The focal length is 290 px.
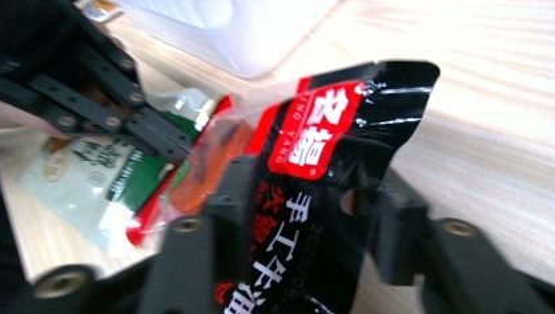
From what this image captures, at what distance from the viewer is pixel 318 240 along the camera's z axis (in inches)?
3.33

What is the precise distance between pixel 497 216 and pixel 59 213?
27.1 centimetres

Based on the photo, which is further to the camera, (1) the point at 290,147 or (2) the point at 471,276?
(1) the point at 290,147

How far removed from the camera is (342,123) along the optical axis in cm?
8.4

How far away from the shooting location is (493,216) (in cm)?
11.7

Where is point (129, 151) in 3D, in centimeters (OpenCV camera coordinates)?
(-11.0, -0.4, 21.4)

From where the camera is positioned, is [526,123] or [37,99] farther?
[37,99]

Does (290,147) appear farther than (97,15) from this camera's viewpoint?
No

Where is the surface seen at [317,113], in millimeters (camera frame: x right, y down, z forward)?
(12, -13, 89)

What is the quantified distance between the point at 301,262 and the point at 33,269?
8.23 inches

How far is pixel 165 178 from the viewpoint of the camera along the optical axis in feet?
0.627

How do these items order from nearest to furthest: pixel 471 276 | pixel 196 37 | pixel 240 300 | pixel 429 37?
pixel 471 276 < pixel 240 300 < pixel 429 37 < pixel 196 37

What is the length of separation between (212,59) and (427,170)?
0.172 m

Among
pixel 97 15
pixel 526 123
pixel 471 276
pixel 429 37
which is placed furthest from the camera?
pixel 97 15

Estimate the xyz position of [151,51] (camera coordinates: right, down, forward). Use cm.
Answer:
(-13.4, -11.2, 30.4)

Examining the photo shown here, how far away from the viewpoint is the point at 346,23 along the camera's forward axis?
213mm

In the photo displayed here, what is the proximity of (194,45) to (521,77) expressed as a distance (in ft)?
0.684

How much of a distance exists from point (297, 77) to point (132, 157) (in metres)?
0.131

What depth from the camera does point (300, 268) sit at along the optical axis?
8.6 centimetres

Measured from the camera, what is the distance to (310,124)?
0.090 metres

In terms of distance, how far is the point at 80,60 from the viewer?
0.167 m

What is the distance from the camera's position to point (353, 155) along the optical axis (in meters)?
0.082
